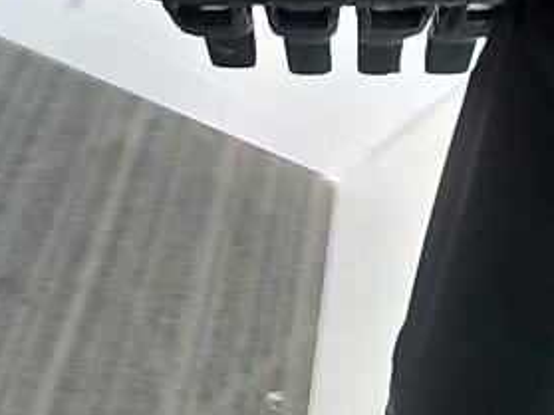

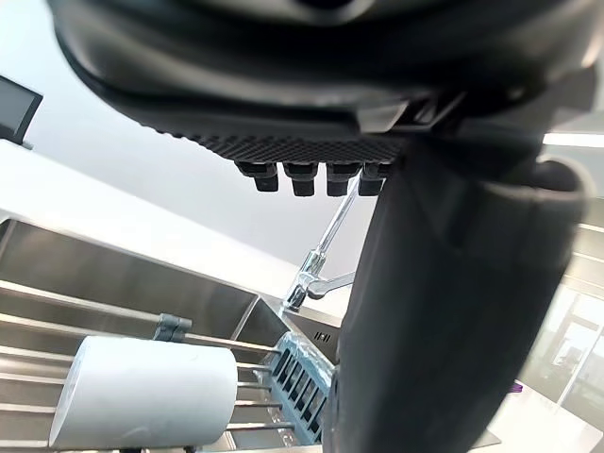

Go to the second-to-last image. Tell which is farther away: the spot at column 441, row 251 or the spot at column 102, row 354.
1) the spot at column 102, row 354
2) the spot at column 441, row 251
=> 1) the spot at column 102, row 354
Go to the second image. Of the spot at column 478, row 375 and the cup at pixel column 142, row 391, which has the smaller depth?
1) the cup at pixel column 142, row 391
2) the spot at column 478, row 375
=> 2) the spot at column 478, row 375
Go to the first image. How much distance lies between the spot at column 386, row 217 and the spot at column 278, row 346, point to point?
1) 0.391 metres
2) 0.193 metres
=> 2) 0.193 metres
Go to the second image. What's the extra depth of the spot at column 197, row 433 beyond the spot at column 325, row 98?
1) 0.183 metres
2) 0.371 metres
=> 1) 0.183 metres
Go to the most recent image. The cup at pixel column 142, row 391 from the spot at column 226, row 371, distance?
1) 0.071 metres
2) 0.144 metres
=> 1) 0.071 metres
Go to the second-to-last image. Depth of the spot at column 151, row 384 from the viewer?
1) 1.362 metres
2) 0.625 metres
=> 2) 0.625 metres
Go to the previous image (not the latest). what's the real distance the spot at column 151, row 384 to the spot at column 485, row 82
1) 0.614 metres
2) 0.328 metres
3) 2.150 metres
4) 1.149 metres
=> 1) 0.614 metres
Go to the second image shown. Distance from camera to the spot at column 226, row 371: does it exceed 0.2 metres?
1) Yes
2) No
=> 1) Yes
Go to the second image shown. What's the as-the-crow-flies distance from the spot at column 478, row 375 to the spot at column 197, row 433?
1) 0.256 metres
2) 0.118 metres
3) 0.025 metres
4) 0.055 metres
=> 1) 0.256 metres
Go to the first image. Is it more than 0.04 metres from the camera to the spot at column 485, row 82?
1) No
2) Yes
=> 2) Yes
